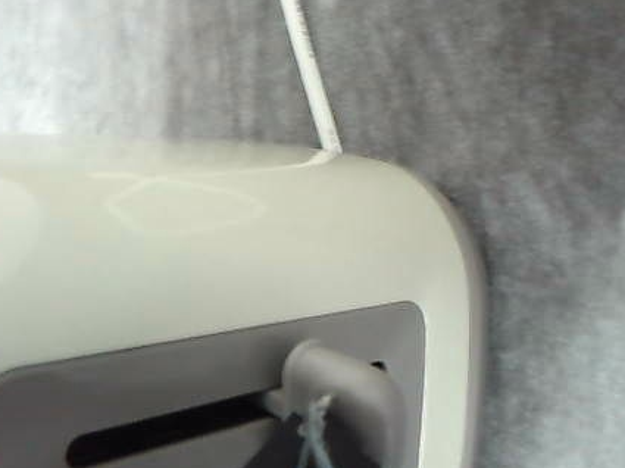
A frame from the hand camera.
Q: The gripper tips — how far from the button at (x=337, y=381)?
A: About 17 millimeters straight-line.
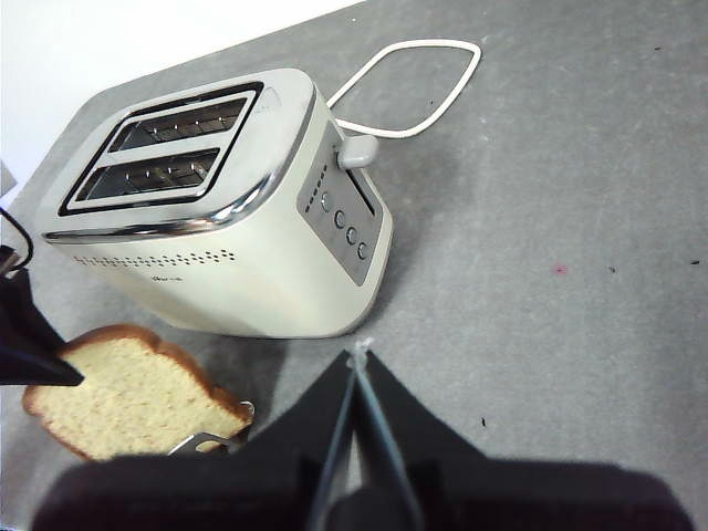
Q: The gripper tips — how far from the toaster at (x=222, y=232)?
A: About 217 millimeters straight-line.
